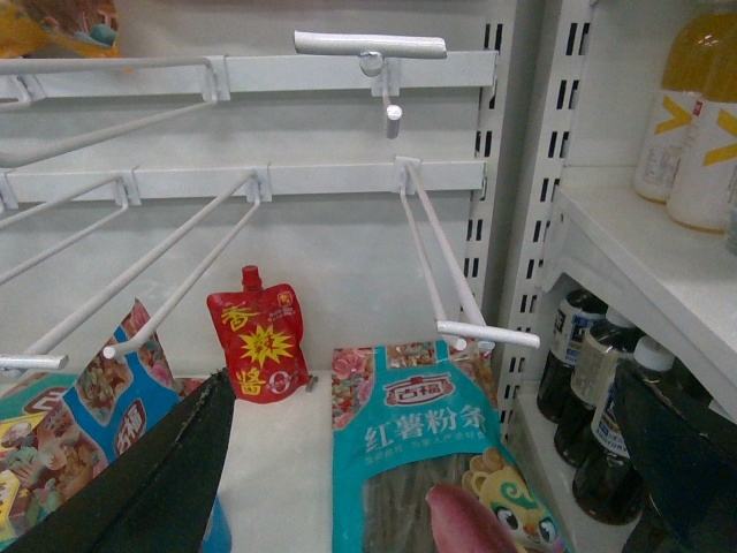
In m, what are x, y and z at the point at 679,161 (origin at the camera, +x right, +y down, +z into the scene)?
(0.275, -0.116, 0.419)

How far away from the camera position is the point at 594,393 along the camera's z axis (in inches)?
18.89

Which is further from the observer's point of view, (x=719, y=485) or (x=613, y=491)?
(x=613, y=491)

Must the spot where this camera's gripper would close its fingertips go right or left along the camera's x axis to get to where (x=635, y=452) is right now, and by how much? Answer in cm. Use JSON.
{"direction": "right", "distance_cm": 4.3}

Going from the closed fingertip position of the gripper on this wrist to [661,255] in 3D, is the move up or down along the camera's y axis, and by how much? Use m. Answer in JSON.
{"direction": "up", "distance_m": 0.048}

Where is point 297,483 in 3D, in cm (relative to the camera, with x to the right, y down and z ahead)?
(-8.1, 19.6, 46.2)

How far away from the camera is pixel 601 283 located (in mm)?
407

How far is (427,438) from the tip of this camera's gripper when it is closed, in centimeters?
37.4

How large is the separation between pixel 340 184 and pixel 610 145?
11.32 inches

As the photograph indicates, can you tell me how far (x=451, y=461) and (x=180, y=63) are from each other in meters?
0.422

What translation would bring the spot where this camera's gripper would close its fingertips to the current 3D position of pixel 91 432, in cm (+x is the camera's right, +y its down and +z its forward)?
(-17.7, 6.2, 16.9)

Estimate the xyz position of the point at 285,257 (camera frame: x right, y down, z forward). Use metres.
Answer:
(-0.108, -0.035, 0.534)

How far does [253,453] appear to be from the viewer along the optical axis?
498 mm

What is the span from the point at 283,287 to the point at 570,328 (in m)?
0.329

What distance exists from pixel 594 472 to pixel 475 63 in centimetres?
41.8

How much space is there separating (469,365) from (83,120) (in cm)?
48.2

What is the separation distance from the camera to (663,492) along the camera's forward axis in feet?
0.284

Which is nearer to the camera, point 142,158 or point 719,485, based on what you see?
point 719,485

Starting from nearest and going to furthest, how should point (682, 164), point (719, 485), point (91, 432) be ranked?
1. point (719, 485)
2. point (91, 432)
3. point (682, 164)

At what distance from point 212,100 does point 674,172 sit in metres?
0.427

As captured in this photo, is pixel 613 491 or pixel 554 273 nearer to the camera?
pixel 613 491

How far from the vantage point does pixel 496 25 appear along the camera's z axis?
439 mm

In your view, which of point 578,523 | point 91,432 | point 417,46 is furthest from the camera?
point 578,523

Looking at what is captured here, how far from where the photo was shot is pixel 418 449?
44.0 centimetres

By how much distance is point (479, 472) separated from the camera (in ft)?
1.355

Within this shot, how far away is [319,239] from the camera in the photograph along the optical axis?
0.525 metres

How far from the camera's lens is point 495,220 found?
21.92 inches
